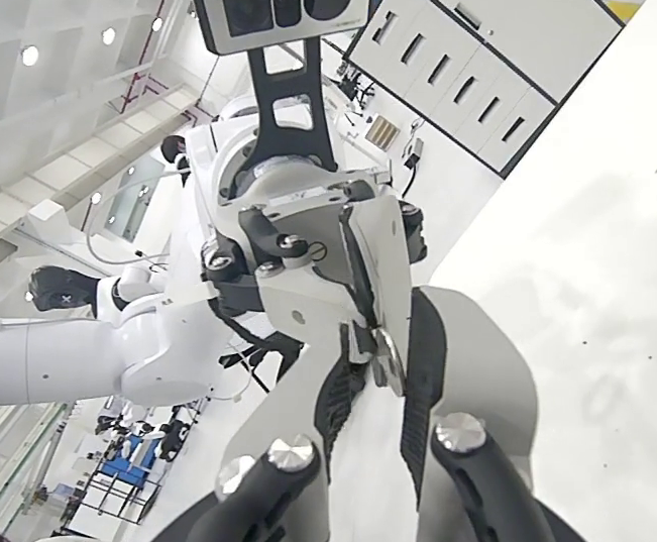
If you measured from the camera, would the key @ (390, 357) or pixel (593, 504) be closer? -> the key @ (390, 357)
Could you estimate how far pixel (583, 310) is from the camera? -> ~32.0 centimeters
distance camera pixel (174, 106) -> ~631.2 centimeters
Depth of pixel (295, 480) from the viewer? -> ~8.0 centimeters
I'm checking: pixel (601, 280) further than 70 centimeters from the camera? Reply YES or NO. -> NO
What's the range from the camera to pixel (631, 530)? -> ~21.0 centimeters
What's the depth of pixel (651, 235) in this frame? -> ~29.8 centimeters
